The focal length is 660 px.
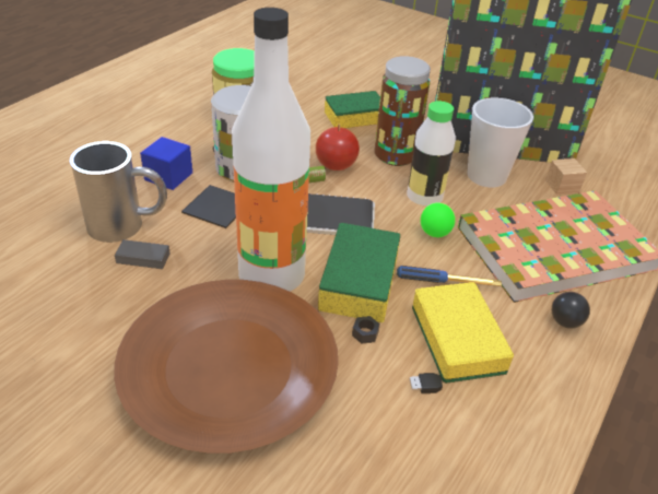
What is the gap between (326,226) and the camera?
818 millimetres

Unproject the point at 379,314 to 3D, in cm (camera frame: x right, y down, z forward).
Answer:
(5.4, 7.1, 70.2)

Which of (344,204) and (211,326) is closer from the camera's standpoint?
(211,326)

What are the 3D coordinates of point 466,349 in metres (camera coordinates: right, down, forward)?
(0.134, 0.100, 0.650)

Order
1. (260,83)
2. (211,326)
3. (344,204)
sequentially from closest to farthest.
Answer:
(260,83) < (211,326) < (344,204)

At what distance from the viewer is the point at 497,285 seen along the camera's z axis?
2.487 ft

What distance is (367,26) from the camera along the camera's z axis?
131.5 cm

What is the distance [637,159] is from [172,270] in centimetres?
70.1

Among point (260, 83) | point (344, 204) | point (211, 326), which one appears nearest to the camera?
point (260, 83)

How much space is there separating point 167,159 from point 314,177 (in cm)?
19.1

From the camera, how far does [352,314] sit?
71.0 centimetres

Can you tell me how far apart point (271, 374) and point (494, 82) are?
1.687 ft

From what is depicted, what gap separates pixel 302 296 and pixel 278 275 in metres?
0.039

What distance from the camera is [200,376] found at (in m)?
0.640

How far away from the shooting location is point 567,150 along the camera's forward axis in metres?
0.955

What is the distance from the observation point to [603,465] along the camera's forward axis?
1.441 meters

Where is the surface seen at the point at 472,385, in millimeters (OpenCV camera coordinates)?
(142, 137, 655)

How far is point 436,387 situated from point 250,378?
17.9 centimetres

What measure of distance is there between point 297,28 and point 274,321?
30.60 inches

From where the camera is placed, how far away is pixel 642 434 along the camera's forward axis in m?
1.506

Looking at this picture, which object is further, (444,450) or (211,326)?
(211,326)

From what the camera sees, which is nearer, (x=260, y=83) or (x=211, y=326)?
(x=260, y=83)

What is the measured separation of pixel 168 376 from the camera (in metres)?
0.638
